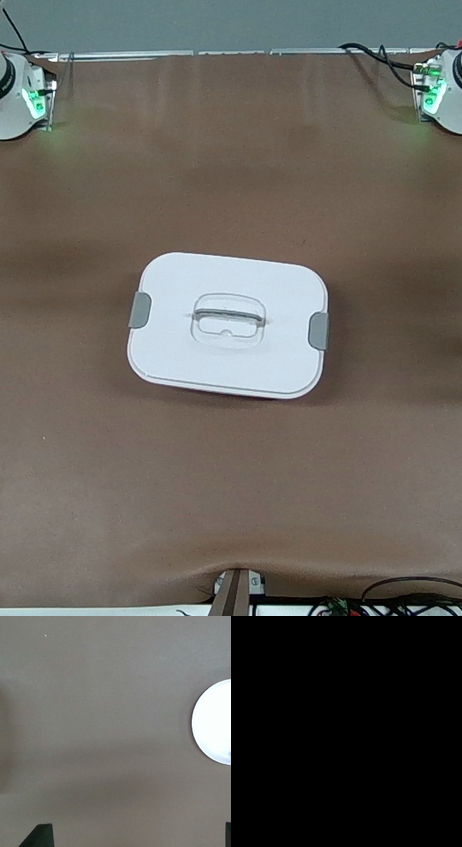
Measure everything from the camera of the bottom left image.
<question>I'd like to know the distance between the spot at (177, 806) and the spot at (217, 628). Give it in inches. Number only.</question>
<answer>15.8</answer>
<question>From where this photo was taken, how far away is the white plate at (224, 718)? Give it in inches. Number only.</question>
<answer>23.8</answer>
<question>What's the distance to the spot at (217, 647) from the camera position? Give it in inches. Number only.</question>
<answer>23.4</answer>
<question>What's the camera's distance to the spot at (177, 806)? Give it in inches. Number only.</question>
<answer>25.6</answer>
